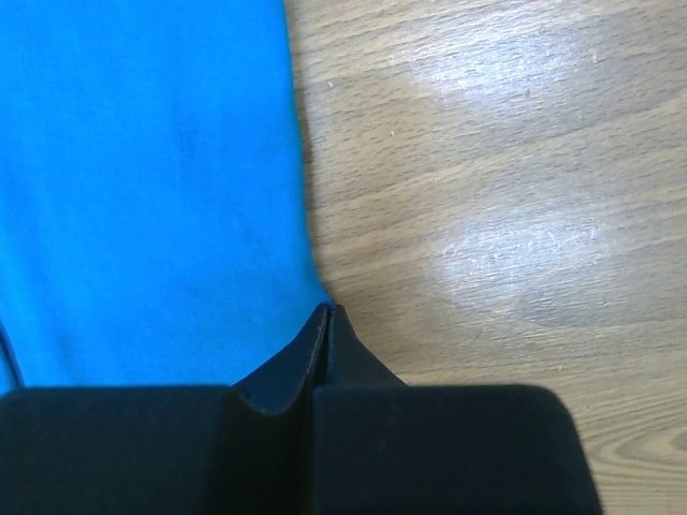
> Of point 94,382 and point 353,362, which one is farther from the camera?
point 94,382
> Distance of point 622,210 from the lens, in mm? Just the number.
135
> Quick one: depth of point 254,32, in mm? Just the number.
123
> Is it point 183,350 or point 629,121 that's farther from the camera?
point 183,350
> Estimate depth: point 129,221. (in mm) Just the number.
145
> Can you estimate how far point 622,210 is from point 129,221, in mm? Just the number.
165
